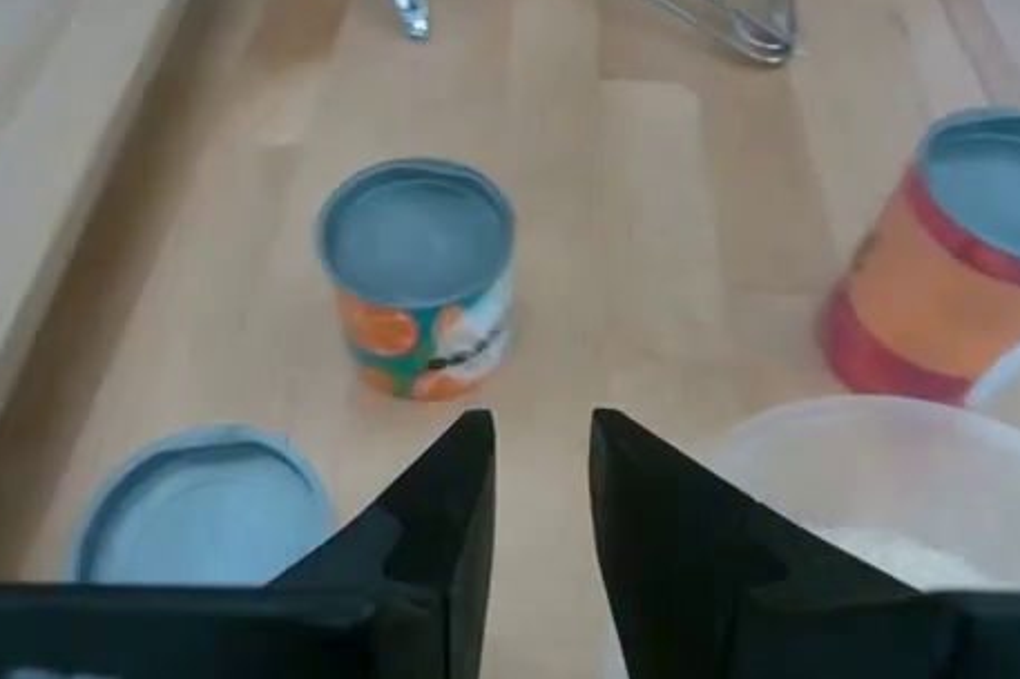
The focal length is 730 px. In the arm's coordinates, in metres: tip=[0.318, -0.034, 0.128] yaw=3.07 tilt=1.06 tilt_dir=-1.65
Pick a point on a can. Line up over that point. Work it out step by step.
Can: pixel (416, 217)
Spot straight below the gripper: (501, 670)
Offset right in the image ≈ -0.028 m
Offset up in the image ≈ 0.125 m
Image right, in the arm's axes = (cos(yaw), sin(yaw)) = (cos(3.07), sin(3.07)) = (-0.997, 0.072)
Image up, in the arm's axes = (-sin(yaw), cos(yaw)) = (-0.072, -0.997)
Move = offset right × image right + offset up × image up = -0.028 × (-0.997, 0.072) + 0.125 × (-0.072, -0.997) = (0.019, -0.127) m
New position = tip + move = (0.318, -0.034) + (0.019, -0.127) = (0.337, -0.161) m
Length of the move = √(0.019² + (-0.127)²) = 0.128 m
Lined up before the move (within 0.02 m)? 0.128 ≥ 0.02, so no
